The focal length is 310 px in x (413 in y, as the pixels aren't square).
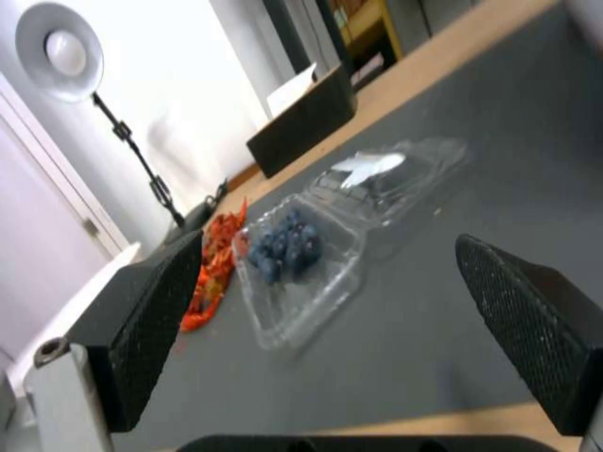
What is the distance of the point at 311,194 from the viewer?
45.0 centimetres

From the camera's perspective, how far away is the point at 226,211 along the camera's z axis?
2.501 ft

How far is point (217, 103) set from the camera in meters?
0.841

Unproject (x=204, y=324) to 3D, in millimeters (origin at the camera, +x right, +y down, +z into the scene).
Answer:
(-126, 94, 392)

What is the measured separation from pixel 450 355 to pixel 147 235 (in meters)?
1.193

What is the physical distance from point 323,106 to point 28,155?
2.816 ft

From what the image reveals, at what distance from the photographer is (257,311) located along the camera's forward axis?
0.334 m

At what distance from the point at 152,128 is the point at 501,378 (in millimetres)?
1016

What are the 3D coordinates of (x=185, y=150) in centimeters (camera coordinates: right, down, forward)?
(-36.3, -18.2, 94.6)

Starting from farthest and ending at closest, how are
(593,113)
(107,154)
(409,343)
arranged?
(107,154), (593,113), (409,343)

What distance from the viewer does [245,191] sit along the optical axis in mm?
784

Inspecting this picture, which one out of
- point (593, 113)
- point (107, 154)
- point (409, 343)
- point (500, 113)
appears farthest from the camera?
point (107, 154)

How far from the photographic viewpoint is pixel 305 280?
0.322 meters

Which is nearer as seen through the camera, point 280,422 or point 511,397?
point 511,397

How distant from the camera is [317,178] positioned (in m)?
0.511

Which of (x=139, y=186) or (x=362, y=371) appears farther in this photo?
(x=139, y=186)

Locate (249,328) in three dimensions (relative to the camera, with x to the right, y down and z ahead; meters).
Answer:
(-0.056, 0.081, 0.324)

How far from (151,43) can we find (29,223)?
52.9 centimetres

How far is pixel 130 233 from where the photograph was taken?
1126mm

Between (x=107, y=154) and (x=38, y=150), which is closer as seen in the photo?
(x=38, y=150)

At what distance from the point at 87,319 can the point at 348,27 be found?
2.458 m

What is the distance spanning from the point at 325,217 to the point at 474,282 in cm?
27.8

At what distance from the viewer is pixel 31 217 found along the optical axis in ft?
2.868
